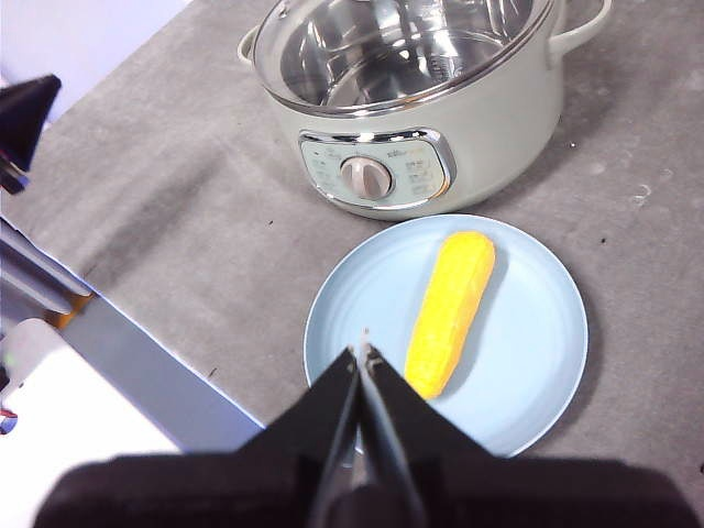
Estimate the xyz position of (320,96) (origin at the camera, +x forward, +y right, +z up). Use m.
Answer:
(0.468, -0.038, 0.157)

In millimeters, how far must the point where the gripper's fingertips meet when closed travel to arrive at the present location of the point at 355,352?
3

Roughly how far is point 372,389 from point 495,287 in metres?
0.291

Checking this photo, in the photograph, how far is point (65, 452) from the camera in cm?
41.8

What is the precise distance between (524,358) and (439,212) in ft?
0.440

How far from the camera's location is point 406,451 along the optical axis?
8.0 cm

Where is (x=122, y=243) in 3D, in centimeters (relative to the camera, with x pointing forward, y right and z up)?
(54.8, -26.2, 2.1)

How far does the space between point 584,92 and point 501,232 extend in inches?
7.29

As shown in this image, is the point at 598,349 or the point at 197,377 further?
the point at 197,377

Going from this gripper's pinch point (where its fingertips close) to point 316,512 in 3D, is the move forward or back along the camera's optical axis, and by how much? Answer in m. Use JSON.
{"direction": "back", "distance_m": 0.061}

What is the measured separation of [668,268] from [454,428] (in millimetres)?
329

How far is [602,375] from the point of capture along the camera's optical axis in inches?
12.81

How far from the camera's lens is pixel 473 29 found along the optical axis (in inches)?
18.62

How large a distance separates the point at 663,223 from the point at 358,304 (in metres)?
0.238

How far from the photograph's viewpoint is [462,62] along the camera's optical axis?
1.605ft

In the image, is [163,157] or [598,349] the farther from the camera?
[163,157]

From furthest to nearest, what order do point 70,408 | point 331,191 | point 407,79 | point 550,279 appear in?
point 407,79, point 70,408, point 331,191, point 550,279

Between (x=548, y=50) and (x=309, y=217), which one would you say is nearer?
(x=548, y=50)

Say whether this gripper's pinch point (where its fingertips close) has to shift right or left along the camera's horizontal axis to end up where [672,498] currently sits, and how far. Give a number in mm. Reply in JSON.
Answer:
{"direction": "right", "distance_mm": 34}

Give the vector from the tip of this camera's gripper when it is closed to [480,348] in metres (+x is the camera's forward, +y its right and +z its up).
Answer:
(0.221, 0.085, -0.035)

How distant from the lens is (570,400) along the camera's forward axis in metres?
0.322

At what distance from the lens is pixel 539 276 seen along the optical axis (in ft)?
1.198

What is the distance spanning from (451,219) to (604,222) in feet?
0.380

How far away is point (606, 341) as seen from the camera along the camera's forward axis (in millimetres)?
336

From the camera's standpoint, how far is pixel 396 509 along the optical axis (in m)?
0.071

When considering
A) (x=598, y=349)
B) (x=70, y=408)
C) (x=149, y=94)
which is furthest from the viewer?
(x=149, y=94)

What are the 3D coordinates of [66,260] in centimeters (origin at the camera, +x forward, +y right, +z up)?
(56.1, -33.1, 0.3)
